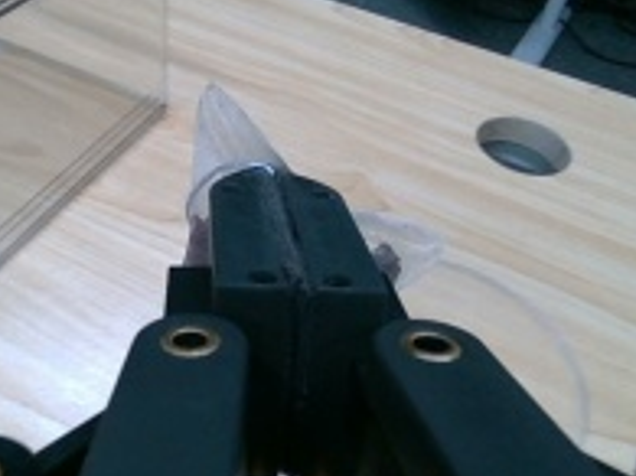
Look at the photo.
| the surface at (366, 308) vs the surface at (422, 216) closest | the surface at (366, 308) |
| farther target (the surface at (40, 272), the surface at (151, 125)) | the surface at (151, 125) |
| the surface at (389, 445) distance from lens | 0.073 metres |
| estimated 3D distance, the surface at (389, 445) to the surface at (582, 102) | 0.408 metres |
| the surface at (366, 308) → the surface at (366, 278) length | 0.004 metres |
